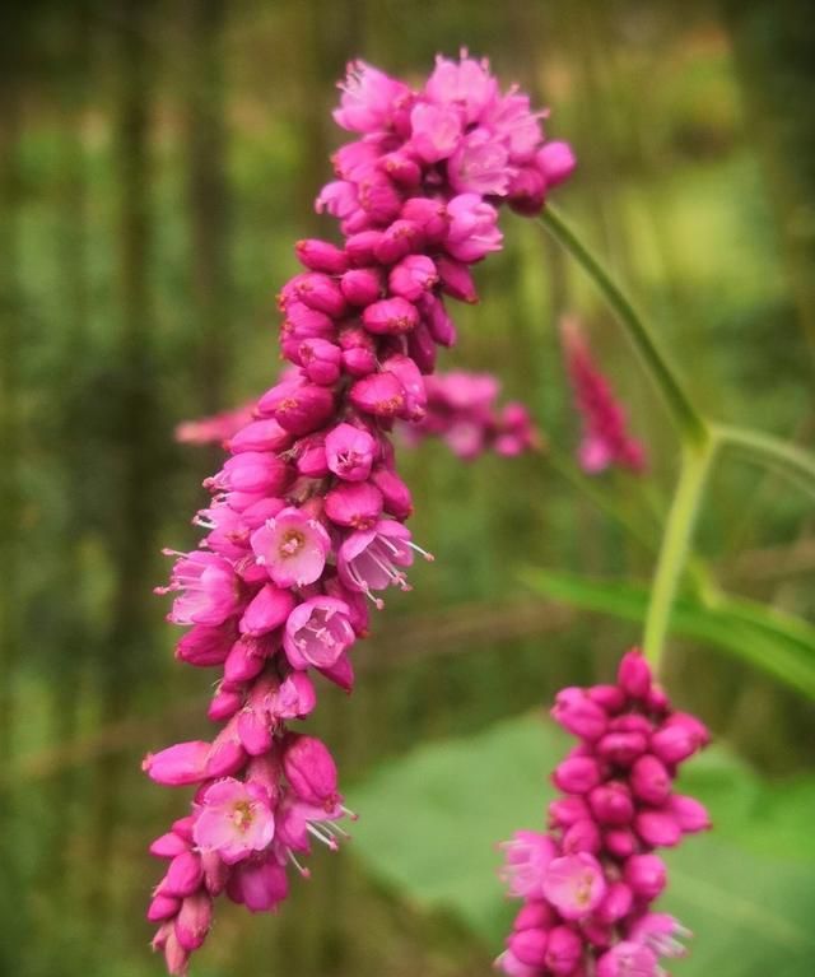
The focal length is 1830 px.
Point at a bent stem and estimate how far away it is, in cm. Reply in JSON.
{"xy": [632, 329], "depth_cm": 12.4}
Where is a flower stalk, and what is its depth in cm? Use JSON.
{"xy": [676, 545], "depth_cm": 12.3}
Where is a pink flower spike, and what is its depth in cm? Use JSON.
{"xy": [597, 410], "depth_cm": 16.1}
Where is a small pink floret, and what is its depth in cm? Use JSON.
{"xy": [233, 820], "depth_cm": 9.4}
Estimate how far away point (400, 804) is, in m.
0.199
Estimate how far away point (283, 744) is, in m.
0.097
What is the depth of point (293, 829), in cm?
9.6
